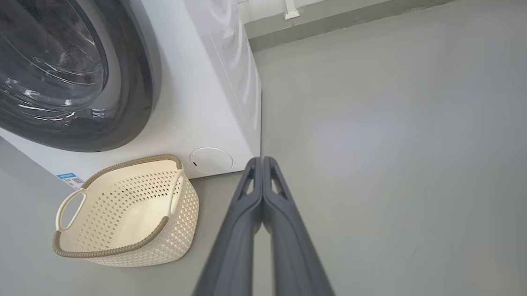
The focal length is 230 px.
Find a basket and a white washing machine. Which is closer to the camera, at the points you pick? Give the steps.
Basket: at (133, 224), depth ≈ 57.6 cm
White washing machine: at (105, 70), depth ≈ 35.0 cm
Depths: 35.0 < 57.6
Closer to the camera: white washing machine
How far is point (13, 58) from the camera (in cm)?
39.9
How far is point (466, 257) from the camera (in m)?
0.322
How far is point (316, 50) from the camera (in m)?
0.942
